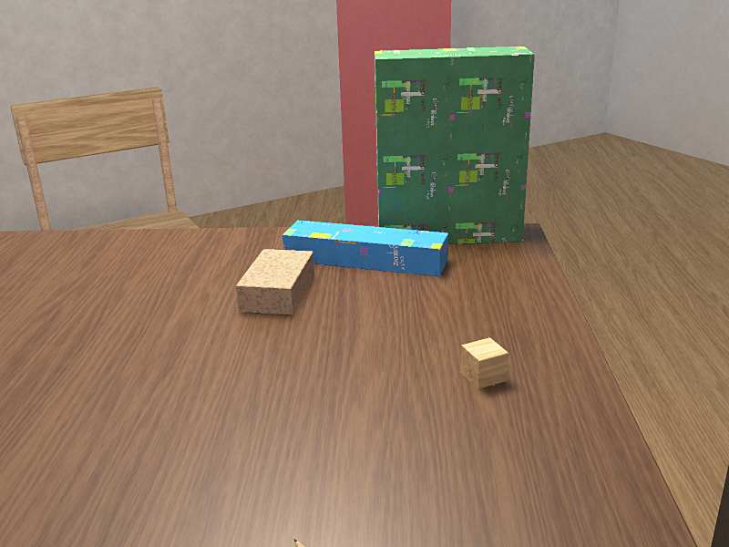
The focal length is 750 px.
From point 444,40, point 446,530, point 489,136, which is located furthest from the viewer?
point 444,40

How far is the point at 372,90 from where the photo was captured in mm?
2848

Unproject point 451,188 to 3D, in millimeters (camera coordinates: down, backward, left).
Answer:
(-101, -892, -103)

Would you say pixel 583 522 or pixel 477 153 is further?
pixel 477 153

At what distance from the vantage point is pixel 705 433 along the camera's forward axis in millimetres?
2034

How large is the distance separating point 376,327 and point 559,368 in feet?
0.588

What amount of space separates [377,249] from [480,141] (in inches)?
6.85

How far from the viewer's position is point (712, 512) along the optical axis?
1.764 metres

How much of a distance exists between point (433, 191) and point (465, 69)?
145 mm

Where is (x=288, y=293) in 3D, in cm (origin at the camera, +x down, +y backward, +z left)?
(2.0, -75.6, 7.6)

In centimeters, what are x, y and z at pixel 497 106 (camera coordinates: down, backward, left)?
(-18.9, -85.2, -15.0)

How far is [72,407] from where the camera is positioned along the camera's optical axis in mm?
629

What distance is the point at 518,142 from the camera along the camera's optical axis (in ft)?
2.854

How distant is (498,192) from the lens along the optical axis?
0.895 m

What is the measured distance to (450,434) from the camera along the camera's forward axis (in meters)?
0.581

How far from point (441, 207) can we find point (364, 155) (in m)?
2.090

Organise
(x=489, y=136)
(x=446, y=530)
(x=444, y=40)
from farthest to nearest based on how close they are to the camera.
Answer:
(x=444, y=40) > (x=489, y=136) > (x=446, y=530)

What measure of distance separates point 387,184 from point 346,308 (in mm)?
187

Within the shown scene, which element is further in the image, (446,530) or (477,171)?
(477,171)

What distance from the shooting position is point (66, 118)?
7.055 ft

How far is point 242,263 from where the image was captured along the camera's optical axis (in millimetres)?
888

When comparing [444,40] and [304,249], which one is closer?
[304,249]

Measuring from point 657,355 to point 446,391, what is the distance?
197.8 cm
